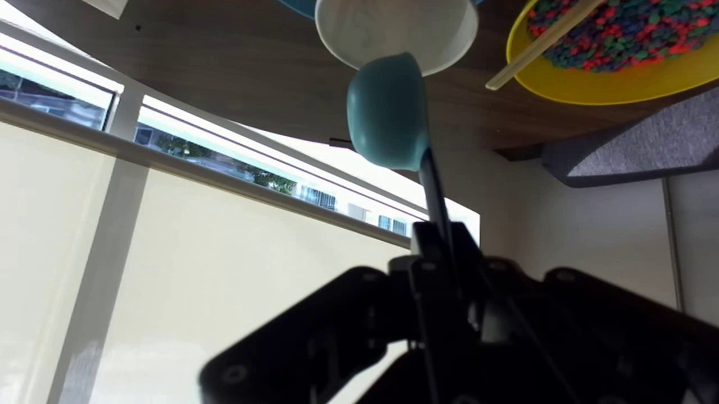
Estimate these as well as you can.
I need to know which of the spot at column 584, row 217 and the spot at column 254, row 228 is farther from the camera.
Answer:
spot at column 584, row 217
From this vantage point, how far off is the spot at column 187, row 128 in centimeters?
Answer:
101.0
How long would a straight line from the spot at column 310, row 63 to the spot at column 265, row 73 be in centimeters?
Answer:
6.5
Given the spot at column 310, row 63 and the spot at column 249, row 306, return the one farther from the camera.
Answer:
spot at column 249, row 306
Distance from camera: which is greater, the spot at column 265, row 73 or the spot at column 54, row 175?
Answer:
spot at column 54, row 175
